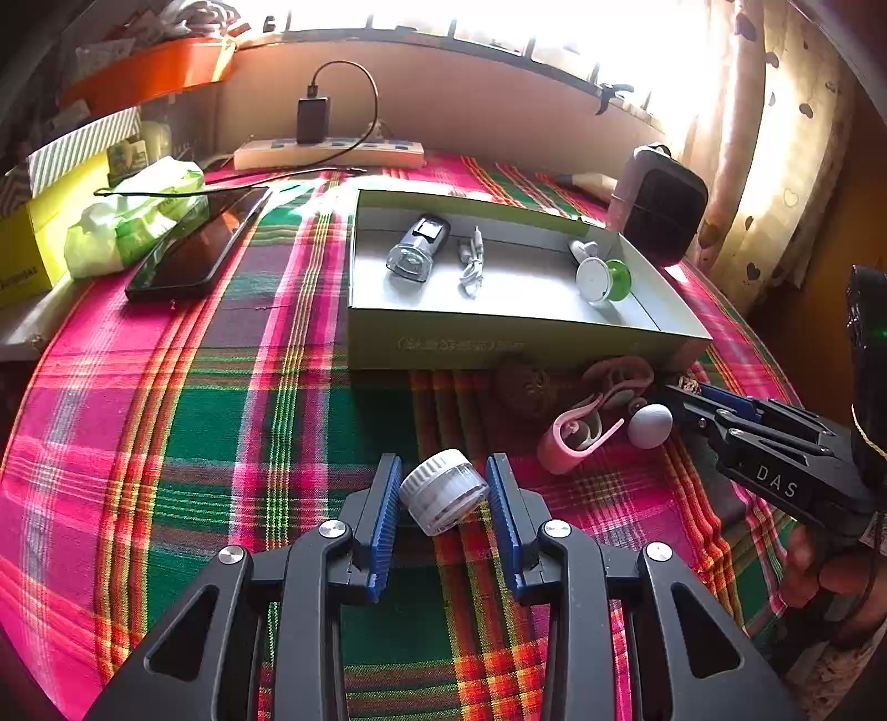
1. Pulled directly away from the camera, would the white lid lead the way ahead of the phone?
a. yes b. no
b. no
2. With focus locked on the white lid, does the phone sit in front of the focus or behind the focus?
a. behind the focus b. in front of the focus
a. behind the focus
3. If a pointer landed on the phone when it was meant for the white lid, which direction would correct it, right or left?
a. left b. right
b. right
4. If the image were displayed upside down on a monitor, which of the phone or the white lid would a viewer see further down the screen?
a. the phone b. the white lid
a. the phone
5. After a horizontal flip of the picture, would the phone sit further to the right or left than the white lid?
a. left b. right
b. right
